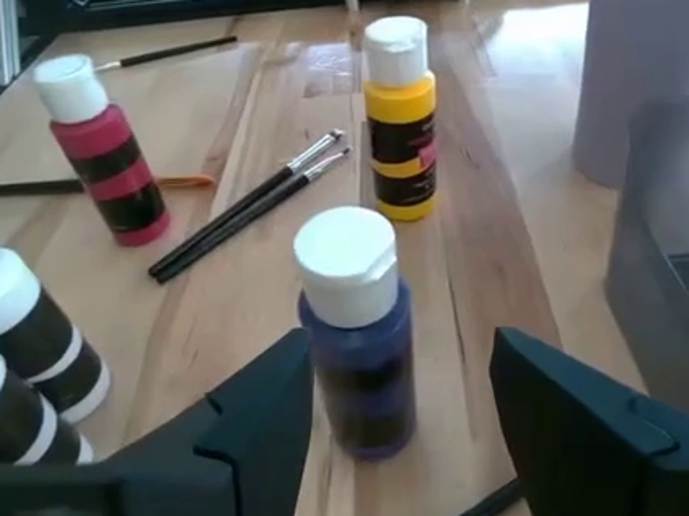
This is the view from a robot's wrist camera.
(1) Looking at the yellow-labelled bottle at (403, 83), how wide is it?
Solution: 0.030 meters.
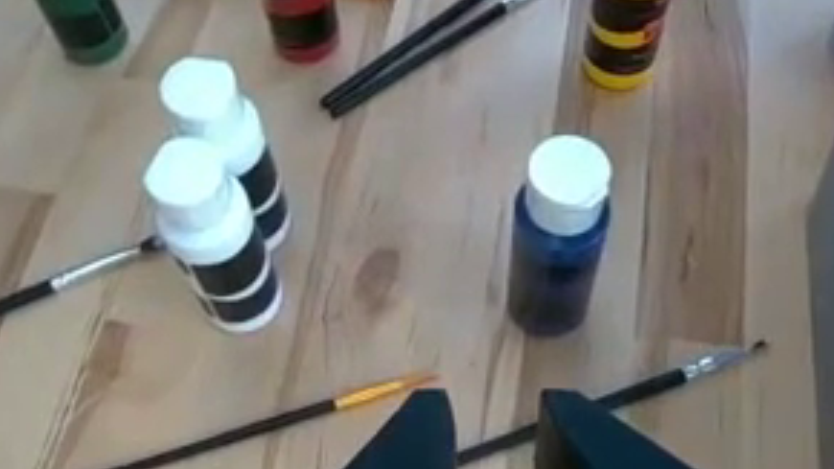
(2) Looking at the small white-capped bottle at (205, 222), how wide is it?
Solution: 0.031 meters.
